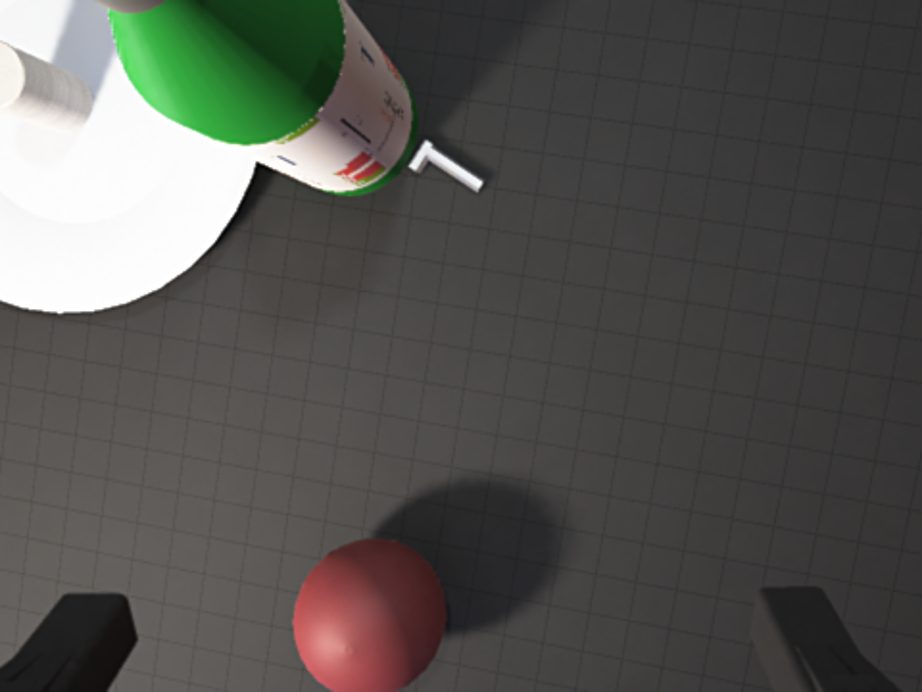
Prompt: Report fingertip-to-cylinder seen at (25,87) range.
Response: Something like 31.9 cm.

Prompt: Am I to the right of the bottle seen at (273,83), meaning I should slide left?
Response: Yes.

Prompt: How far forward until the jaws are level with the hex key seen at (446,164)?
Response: 26.0 cm from the fingertips.

